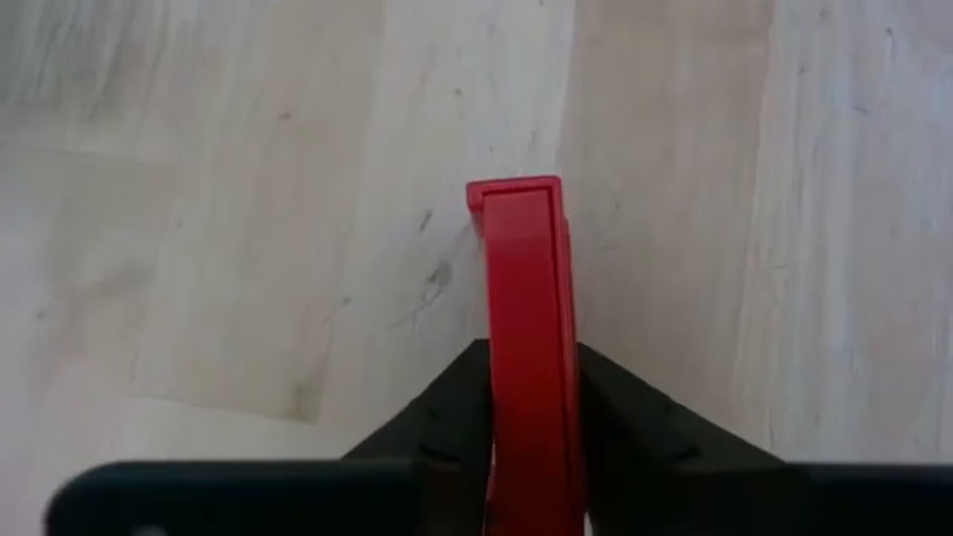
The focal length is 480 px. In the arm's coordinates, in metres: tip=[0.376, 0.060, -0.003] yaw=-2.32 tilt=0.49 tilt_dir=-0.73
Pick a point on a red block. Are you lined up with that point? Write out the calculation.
Red block: pixel (529, 335)
Spot straight below the gripper: (525, 357)
Gap right in the image ≈ -0.001 m
Gap up in the image ≈ 0.006 m
Image right, in the arm's axes = (cos(yaw), sin(yaw)) = (cos(-2.32), sin(-2.32)) = (-0.681, -0.732)
Image up, in the arm's axes = (-sin(yaw), cos(yaw)) = (0.732, -0.681)
Move = gap right × image right + gap up × image up = -0.001 × (-0.681, -0.732) + 0.006 × (0.732, -0.681) = (0.005, -0.003) m
Goal = tip + move = (0.376, 0.060) + (0.005, -0.003) = (0.381, 0.057) m
Length of the move = √(0.005² + (-0.003)²) = 0.006 m
Lined up (within 0.02 m)? 0.006 < 0.02, so yes
